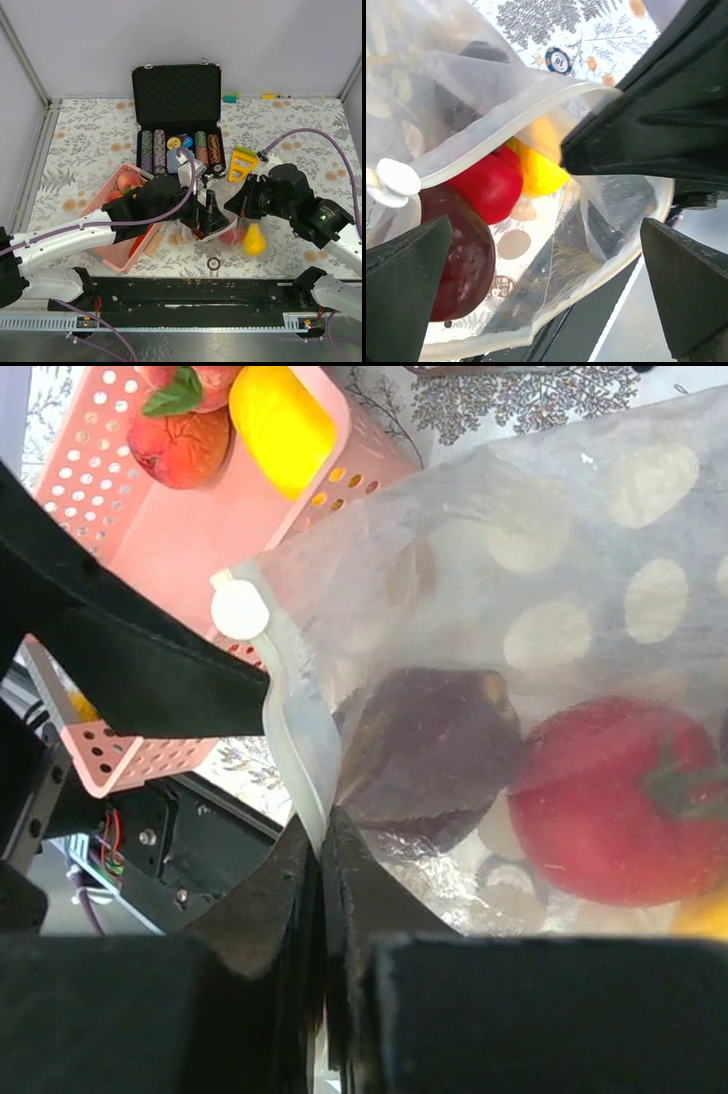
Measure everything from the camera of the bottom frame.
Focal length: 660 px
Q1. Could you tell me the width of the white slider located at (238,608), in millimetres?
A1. Probably around 16 millimetres.

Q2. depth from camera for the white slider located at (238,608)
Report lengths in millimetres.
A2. Close to 176 millimetres.

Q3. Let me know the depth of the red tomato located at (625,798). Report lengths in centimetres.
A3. 24.1 centimetres.

